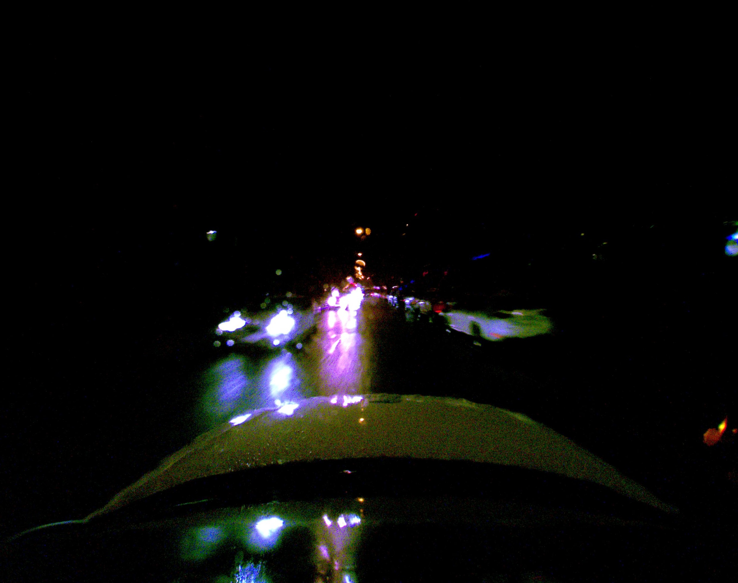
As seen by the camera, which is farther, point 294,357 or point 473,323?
point 473,323

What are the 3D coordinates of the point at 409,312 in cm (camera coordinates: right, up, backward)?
(235, -152, -1870)

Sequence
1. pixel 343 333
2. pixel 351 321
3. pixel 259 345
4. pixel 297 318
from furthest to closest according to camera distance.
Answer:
pixel 351 321, pixel 343 333, pixel 297 318, pixel 259 345

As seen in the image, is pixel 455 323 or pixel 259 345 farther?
pixel 455 323

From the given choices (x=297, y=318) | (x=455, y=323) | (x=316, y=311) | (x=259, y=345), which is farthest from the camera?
(x=316, y=311)

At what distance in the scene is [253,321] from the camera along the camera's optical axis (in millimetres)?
7638

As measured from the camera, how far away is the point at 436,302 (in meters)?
12.6

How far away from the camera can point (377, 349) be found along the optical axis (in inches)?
284

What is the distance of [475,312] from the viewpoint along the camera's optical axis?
7.53 meters

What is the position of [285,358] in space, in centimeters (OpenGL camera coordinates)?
(-250, -190, -775)

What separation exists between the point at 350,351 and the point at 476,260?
1531 inches

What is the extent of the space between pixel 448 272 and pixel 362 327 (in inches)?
1293

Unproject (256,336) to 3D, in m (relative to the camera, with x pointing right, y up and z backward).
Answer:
(-3.20, -1.26, -7.55)

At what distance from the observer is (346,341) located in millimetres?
8262

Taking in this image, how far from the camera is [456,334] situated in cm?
937

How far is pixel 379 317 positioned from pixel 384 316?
42.3 inches

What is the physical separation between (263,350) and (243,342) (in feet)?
1.96

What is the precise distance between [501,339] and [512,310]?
2.46 ft

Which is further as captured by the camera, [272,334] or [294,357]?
[272,334]

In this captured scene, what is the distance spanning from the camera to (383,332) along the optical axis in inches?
403

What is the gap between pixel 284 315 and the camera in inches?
316

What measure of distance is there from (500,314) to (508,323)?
652 mm

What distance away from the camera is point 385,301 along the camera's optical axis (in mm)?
39592
